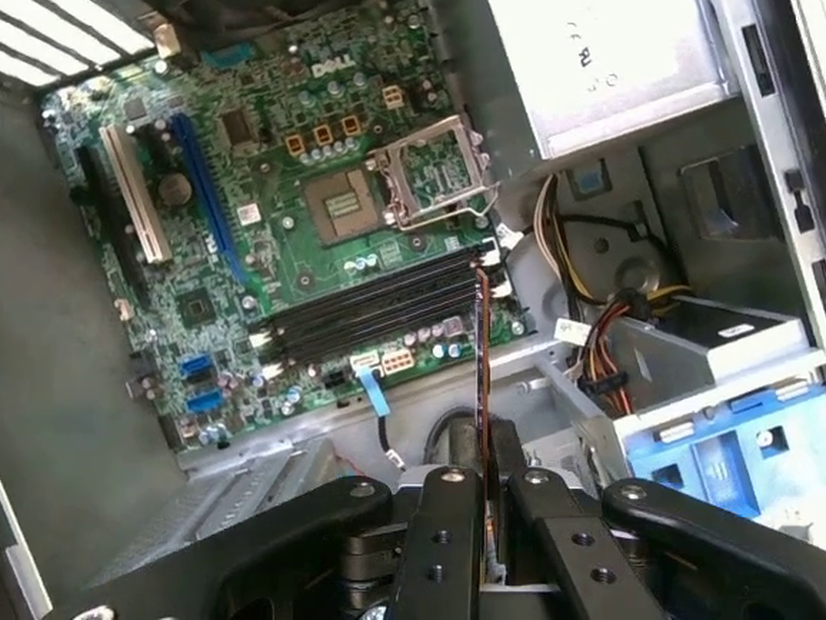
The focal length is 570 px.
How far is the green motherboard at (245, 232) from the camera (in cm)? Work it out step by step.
Physical size ≈ 24.8 cm
Endpoints: (108, 276), (482, 157)
Apparent size = sqrt((482 - 108)^2 + (276 - 157)^2) = 392 px
Depth = focal length * physical size / apparent size = 570 * 24.8 / 392 = 36.1 cm
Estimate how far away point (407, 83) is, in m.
0.354
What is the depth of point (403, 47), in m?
0.351
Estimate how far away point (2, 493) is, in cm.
21.2
